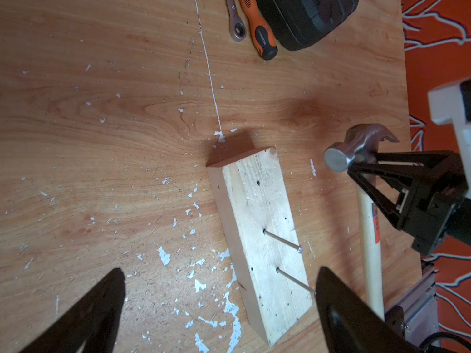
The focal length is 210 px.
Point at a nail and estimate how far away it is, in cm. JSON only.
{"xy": [298, 248], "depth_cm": 19.4}
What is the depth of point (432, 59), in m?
0.55
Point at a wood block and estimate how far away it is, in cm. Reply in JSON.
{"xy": [246, 178], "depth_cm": 22.9}
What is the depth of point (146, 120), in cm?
21.8
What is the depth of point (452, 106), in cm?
18.3
